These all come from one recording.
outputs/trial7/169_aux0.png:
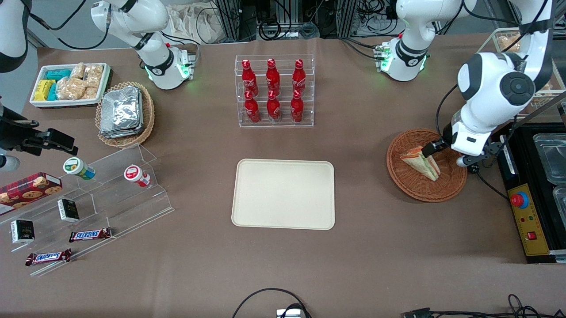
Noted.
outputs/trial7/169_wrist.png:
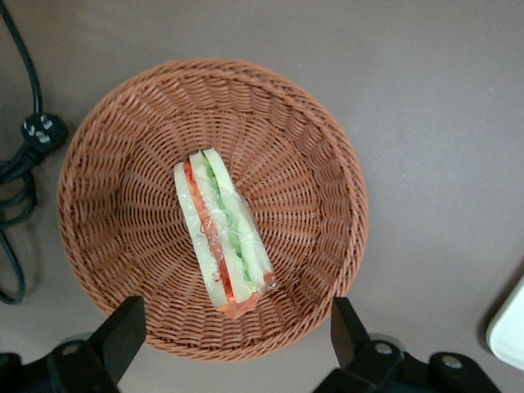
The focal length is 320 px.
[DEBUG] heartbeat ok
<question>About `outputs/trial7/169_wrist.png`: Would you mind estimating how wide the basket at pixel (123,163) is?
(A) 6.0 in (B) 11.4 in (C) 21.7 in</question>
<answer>B</answer>
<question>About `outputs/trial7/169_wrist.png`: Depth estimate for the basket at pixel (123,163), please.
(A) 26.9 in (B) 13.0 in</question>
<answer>B</answer>
